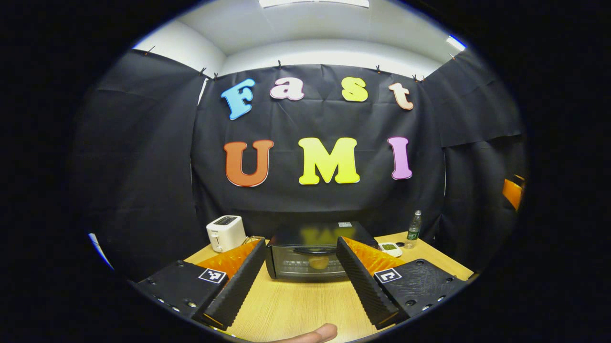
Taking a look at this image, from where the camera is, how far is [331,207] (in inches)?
29.88

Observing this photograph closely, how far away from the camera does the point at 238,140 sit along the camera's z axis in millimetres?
801

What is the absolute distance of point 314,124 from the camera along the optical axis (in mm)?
803

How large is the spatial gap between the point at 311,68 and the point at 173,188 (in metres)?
1.210

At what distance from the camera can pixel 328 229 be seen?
0.478 metres

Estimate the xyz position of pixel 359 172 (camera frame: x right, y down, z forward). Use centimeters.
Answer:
(29.6, -1.3, 77.2)

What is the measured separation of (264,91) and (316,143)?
1.729 feet

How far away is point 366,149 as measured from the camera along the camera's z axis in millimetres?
783

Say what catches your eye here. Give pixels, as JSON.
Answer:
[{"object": "table", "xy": [305, 305]}]

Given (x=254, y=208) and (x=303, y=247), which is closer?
(x=303, y=247)

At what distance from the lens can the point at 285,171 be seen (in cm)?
77.9

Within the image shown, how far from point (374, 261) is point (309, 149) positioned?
2.400 ft

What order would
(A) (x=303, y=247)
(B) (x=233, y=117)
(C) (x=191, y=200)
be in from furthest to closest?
(B) (x=233, y=117), (C) (x=191, y=200), (A) (x=303, y=247)

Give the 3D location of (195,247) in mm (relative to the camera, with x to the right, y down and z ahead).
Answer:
(-653, 498, 651)

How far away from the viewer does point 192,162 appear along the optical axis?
75.5 cm

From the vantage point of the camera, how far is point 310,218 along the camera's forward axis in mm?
756

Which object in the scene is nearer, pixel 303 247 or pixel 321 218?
pixel 303 247

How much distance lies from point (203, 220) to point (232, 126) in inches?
26.96
